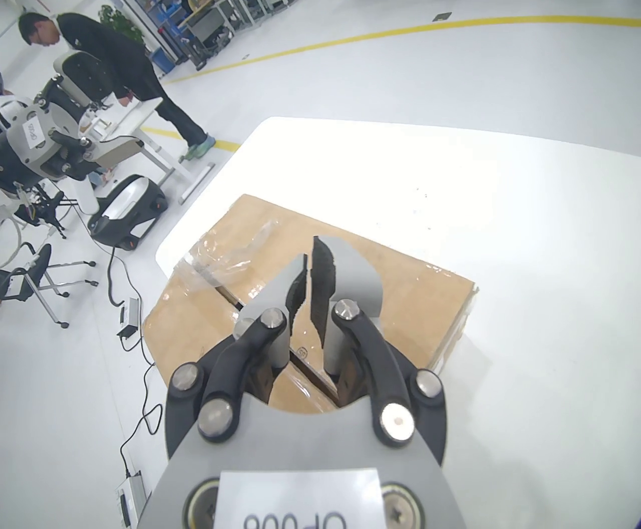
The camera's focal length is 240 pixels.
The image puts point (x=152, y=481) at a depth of 1.0 m.
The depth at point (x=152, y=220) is 2.2 m.
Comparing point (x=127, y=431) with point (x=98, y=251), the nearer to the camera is point (x=127, y=431).
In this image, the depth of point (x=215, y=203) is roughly 0.7 m.
